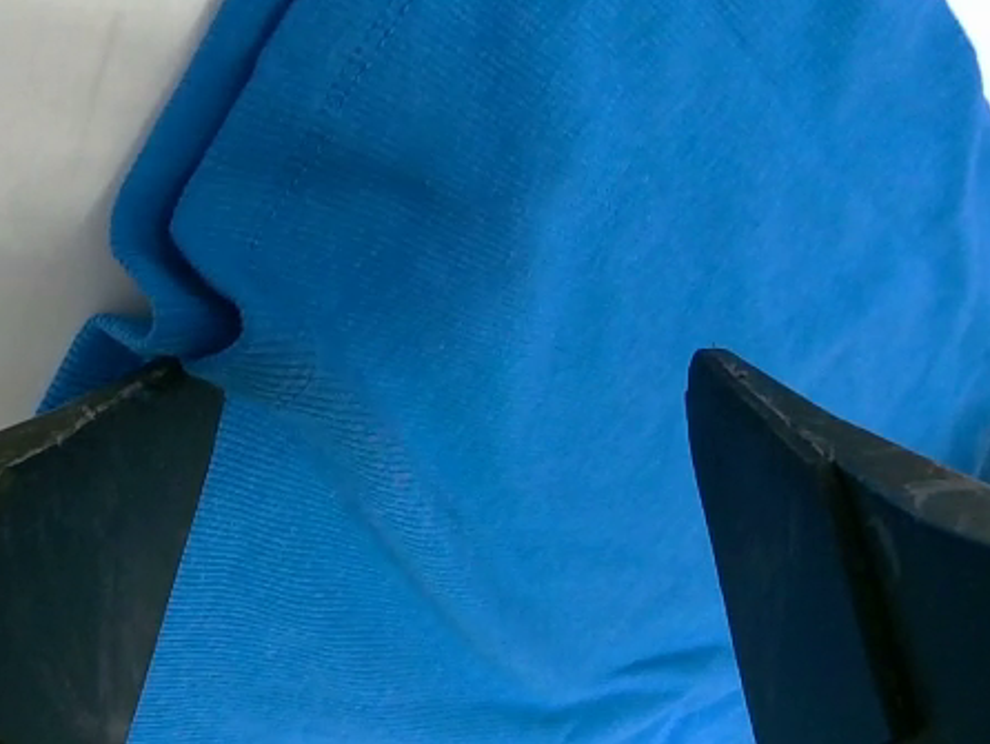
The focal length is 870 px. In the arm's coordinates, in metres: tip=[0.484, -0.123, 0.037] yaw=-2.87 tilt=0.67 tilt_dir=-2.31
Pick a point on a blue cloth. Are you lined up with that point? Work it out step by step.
Blue cloth: pixel (584, 83)
Going straight down, the gripper lands at: (390, 313)
Gap right in the picture ≈ 0.042 m
Gap up in the picture ≈ 0.037 m
Picture right, in the arm's axes = (cos(yaw), sin(yaw)) = (cos(-2.87), sin(-2.87)) = (-0.963, -0.268)
Picture up, in the arm's axes = (-sin(yaw), cos(yaw)) = (0.268, -0.963)
Move = gap right * picture right + gap up * picture up = 0.042 * (-0.963, -0.268) + 0.037 * (0.268, -0.963) = (-0.031, -0.047) m
New position = tip + move = (0.484, -0.123) + (-0.031, -0.047) = (0.453, -0.170) m
Distance to move = sqrt((-0.031)^2 + (-0.047)^2) = 0.056 m
Lined up (within 0.02 m)? 0.056 >= 0.02, so no
